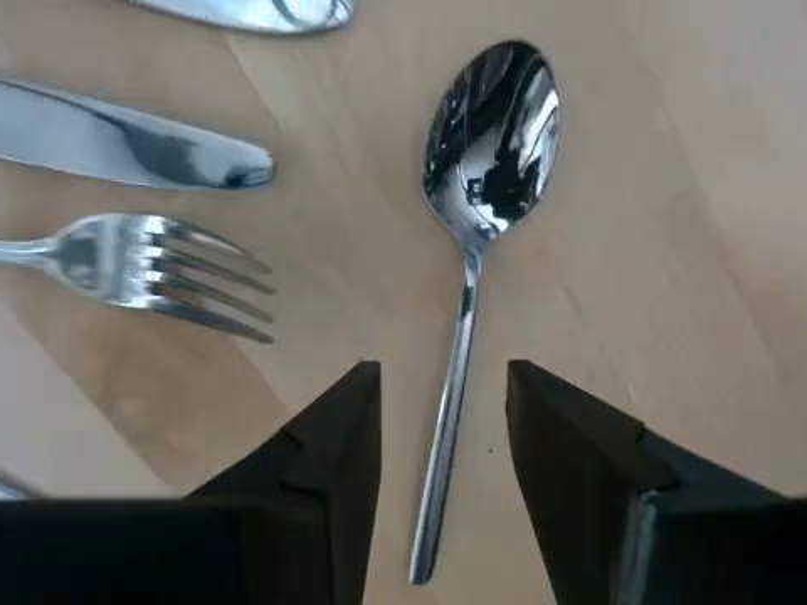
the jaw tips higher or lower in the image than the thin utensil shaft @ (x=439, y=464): Higher
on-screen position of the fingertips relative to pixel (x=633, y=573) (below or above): Above
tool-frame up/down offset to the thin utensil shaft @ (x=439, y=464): Down 0.060 m
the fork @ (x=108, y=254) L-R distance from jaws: Left 0.091 m
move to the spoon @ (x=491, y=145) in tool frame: Right 0.016 m / up 0.042 m / forward 0.054 m
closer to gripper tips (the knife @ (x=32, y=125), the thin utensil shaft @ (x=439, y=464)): The thin utensil shaft
